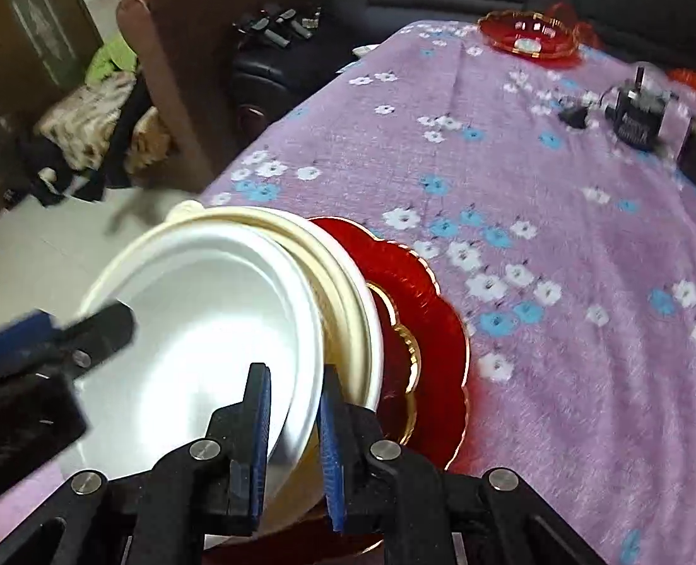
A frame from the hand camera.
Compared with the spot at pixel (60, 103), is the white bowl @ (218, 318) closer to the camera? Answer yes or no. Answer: Yes.
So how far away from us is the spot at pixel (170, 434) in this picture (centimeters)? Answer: 15.2 cm.
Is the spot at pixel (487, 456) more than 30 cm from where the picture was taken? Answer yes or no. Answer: No.
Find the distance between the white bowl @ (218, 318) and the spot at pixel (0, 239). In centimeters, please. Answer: 263.3 cm.
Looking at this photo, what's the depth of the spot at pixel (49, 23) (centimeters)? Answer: 172.4 cm.
